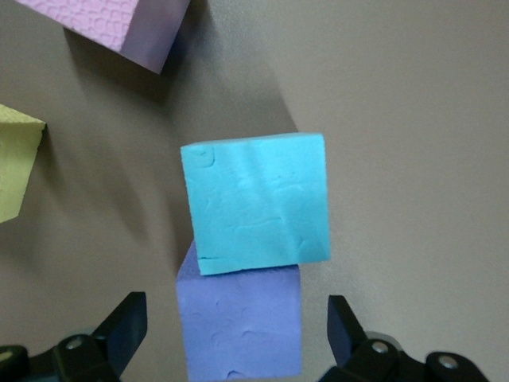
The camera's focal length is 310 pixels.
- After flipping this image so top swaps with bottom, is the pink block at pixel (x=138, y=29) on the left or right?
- Left.
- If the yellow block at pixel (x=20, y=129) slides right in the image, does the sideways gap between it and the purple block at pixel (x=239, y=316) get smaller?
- Yes.
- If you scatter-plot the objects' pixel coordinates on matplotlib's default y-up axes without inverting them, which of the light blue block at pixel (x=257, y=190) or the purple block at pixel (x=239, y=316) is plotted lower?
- The light blue block.
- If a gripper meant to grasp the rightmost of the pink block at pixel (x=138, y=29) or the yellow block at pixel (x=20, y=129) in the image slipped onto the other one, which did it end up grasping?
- The yellow block.
